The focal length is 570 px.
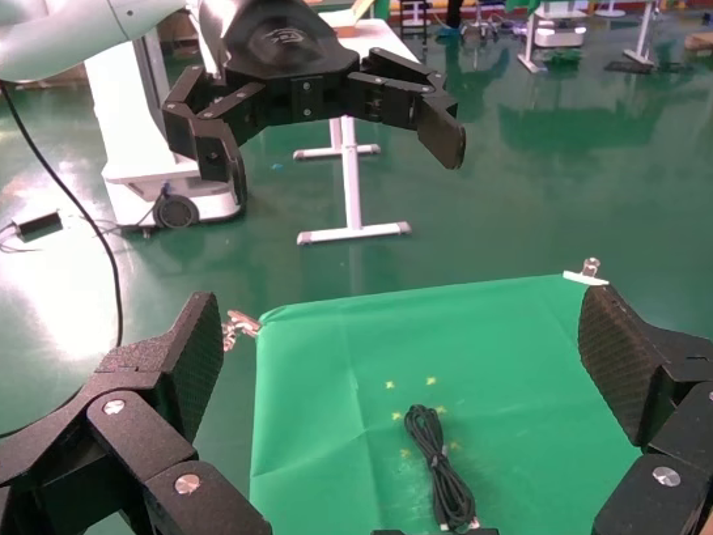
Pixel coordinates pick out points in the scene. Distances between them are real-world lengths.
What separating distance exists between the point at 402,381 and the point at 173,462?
74.4 cm

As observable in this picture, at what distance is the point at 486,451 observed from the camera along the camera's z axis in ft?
2.304

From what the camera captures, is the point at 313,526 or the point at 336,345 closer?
the point at 313,526

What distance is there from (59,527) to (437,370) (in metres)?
0.759

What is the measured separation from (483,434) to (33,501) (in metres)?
0.693

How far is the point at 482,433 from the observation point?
72.7 cm

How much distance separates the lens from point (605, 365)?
134mm

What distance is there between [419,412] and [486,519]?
16.0 centimetres

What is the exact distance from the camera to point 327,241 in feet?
6.576

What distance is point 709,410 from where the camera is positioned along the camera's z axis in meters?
0.094

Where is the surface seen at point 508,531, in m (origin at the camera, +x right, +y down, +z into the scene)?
(0.165, 0.287, 0.611)

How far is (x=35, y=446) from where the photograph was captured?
93 mm

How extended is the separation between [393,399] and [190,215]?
161.6 centimetres

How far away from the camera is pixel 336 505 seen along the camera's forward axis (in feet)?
2.122

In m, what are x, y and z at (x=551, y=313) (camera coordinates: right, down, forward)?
(0.321, 0.076, 0.933)

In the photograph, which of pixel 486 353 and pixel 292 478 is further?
pixel 486 353

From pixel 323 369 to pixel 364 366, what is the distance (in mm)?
60

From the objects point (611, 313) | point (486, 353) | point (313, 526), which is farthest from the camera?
point (486, 353)

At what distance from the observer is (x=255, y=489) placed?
67.0 centimetres

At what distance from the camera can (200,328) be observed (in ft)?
0.434

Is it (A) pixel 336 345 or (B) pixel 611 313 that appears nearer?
(B) pixel 611 313

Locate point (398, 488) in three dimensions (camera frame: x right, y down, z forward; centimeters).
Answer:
(4.9, 25.8, 66.1)

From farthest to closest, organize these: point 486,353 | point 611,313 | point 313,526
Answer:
1. point 486,353
2. point 313,526
3. point 611,313
